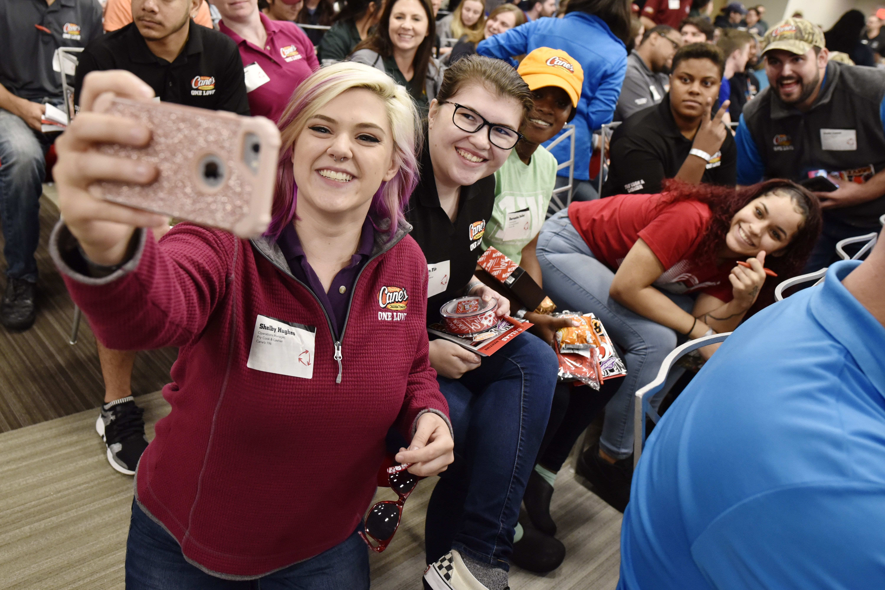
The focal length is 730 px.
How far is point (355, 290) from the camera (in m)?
0.945
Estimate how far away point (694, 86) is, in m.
1.958
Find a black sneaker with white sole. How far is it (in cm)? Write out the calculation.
Pixel: (122, 433)
Opposite edges: (118, 400), (127, 474)
Size in the image = sqrt((127 - 118)**2 + (474 - 400)**2) = 75 px
Physical size ~ 15.9 cm
Distance = focal length * physical size / size in the image = 730 * 15.9 / 75 = 154.8 cm
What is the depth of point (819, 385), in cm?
69.6
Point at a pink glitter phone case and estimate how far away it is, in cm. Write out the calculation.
Pixel: (199, 166)
Opposite edges: (98, 147), (273, 186)
Size in the image = sqrt((273 - 98)**2 + (186 - 147)**2) = 179 px
Physical size ~ 14.0 cm
Distance = focal length * physical size / size in the image = 730 * 14.0 / 179 = 57.1 cm
